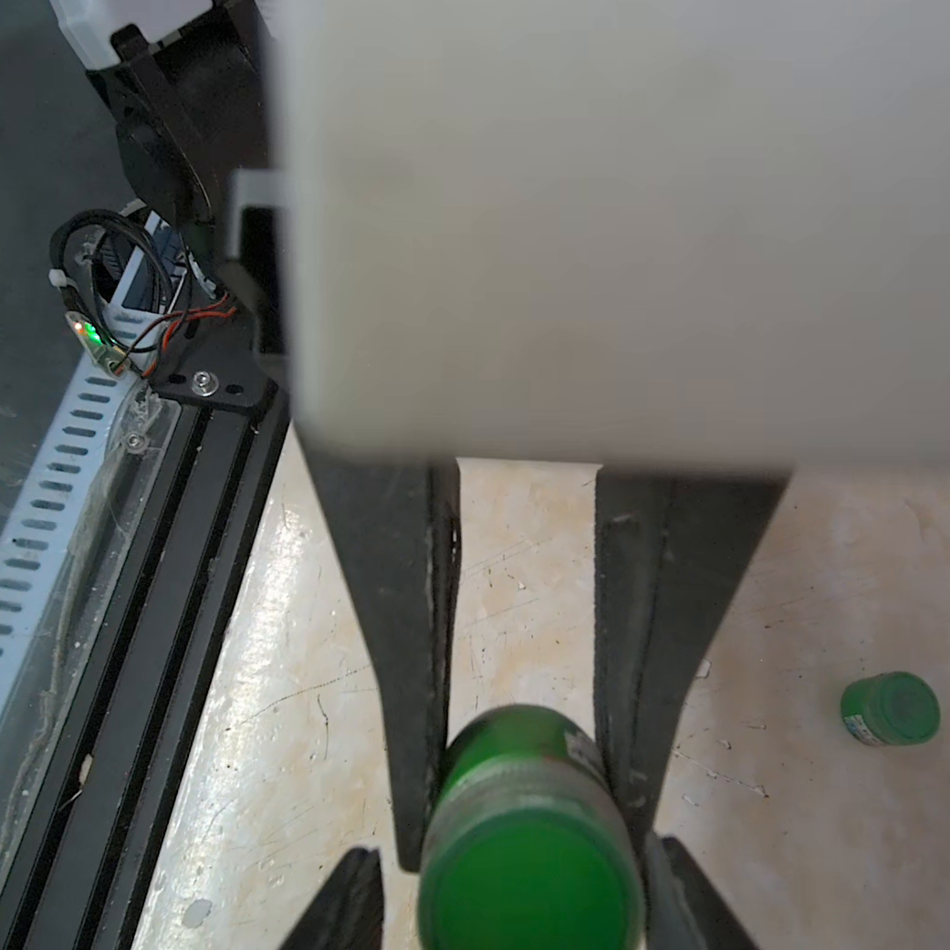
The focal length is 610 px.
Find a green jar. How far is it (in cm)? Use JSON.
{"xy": [533, 906], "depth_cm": 8.7}
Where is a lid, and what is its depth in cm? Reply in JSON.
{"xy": [904, 701], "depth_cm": 31.1}
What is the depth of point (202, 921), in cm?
28.4
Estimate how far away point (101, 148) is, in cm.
43.8
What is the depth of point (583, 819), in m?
0.087
